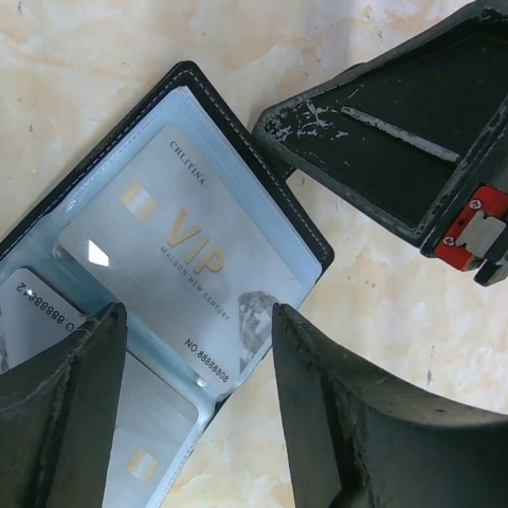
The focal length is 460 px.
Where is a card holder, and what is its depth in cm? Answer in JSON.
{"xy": [171, 232], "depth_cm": 15.4}
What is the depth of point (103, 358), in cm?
11.3
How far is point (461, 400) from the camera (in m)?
0.277
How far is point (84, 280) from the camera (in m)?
0.142
